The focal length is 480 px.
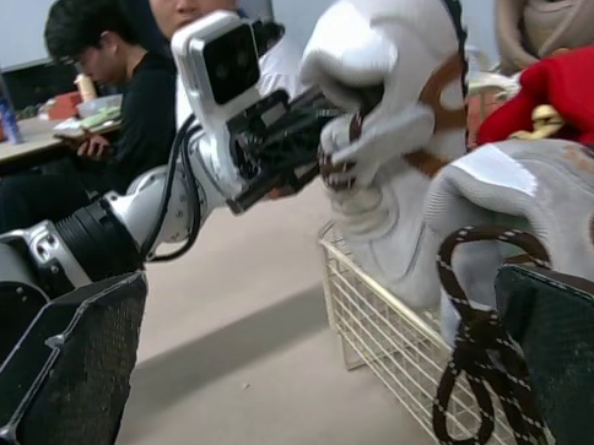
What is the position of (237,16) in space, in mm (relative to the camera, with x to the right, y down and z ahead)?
(-37, -125, 292)

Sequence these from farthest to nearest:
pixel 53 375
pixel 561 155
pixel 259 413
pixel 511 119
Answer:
pixel 259 413 → pixel 511 119 → pixel 561 155 → pixel 53 375

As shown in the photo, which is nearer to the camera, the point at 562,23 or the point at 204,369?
the point at 562,23

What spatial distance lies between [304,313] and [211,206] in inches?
5.46

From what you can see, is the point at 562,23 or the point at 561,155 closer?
the point at 561,155

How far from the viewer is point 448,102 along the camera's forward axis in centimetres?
21.4

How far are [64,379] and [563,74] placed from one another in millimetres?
214

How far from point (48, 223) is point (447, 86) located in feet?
0.90

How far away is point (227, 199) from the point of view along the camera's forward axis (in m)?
0.33

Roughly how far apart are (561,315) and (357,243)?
175 millimetres

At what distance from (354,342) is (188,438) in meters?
0.14

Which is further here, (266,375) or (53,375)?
(266,375)

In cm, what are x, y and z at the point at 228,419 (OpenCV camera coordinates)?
(-4.8, 13.7, 32.5)

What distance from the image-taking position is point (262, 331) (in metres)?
0.41

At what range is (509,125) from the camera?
23.3 centimetres

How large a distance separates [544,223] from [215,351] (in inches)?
12.00

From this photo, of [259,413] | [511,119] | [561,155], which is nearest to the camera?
[561,155]

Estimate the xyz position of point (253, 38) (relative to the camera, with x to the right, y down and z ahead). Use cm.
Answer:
(-2.7, -11.3, 29.5)

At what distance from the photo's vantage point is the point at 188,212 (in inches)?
13.67

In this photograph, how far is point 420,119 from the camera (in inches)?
8.24

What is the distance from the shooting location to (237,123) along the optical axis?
303 millimetres

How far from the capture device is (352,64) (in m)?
0.20

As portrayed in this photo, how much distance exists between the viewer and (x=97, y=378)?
0.07 m
